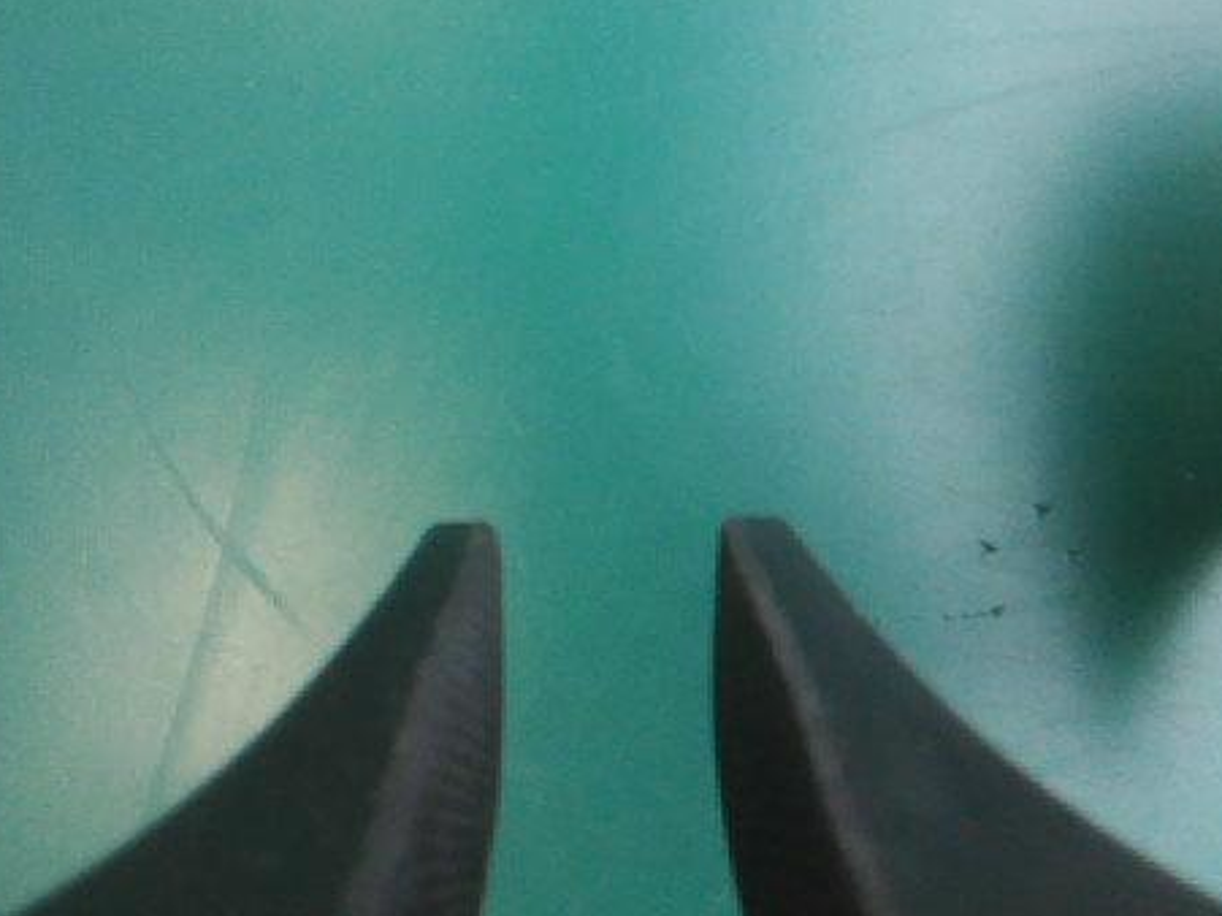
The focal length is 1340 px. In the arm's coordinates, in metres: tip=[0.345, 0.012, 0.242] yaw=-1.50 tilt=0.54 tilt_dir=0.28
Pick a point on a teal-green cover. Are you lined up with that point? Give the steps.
Teal-green cover: at (562, 88)
Spot straight below the gripper: (706, 541)
Error right in the picture ~ -0.027 m
Error up in the picture ~ 0.096 m
Picture right, in the arm's axes = (cos(yaw), sin(yaw)) = (cos(-1.50), sin(-1.50)) = (0.071, -0.997)
Picture up, in the arm's axes = (-sin(yaw), cos(yaw)) = (0.997, 0.071)
Move = error right * picture right + error up * picture up = -0.027 * (0.071, -0.997) + 0.096 * (0.997, 0.071) = (0.094, 0.034) m
Target = tip + move = (0.345, 0.012) + (0.094, 0.034) = (0.439, 0.046) m
Distance to move = sqrt(0.094**2 + 0.034**2) = 0.100 m
Lined up (within 0.02 m)? 0.100 >= 0.02, so no
